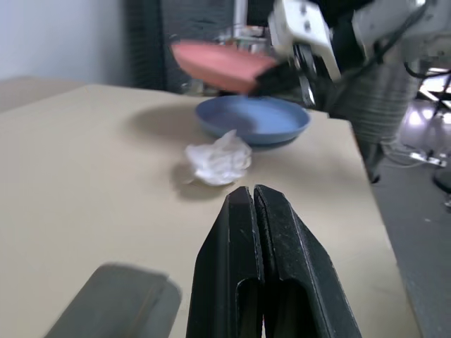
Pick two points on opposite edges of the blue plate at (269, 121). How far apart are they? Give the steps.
Physical size ≈ 17.3 cm
Opposite edges: (198, 117), (308, 124)
Size in the image = √((308 - 198)² + (124 - 117)²) = 110 px
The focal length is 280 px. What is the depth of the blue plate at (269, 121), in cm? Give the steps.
Distance from the camera = focal length · physical size / size in the image = 280 · 17.3 / 110 = 44.0 cm
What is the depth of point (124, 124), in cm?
44.7
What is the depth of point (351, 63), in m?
0.322
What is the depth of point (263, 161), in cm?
36.3
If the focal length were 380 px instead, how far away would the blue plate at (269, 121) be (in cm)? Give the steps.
Distance from the camera = focal length · physical size / size in the image = 380 · 17.3 / 110 = 59.8 cm
